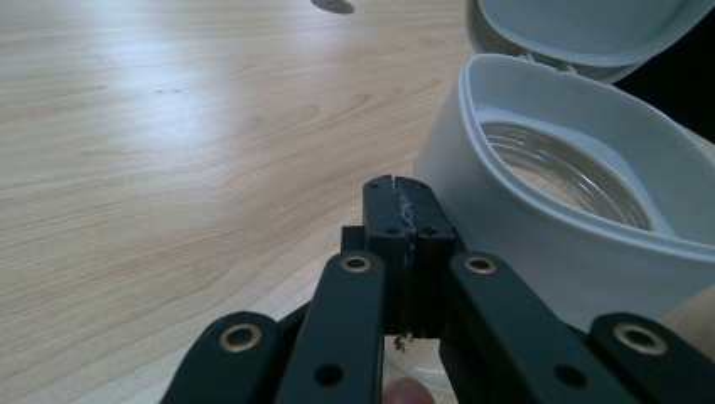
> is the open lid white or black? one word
white
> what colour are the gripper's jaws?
black
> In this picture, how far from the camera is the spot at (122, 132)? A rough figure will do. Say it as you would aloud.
One hundred ninety-eight millimetres.
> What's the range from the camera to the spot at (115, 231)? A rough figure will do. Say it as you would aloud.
One hundred fifty-eight millimetres.
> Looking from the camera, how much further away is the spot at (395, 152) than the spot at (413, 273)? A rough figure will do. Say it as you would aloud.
One hundred sixty-one millimetres.
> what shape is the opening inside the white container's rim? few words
round
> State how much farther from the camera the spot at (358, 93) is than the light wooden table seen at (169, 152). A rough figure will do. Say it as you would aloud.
Eighty-nine millimetres.
